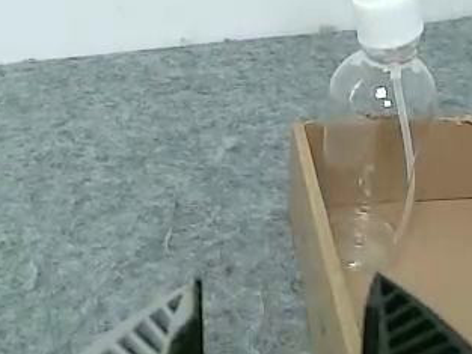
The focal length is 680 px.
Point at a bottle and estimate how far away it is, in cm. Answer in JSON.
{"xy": [380, 104], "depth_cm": 29.5}
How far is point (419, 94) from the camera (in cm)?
29.8
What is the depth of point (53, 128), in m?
0.44
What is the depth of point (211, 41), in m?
0.55
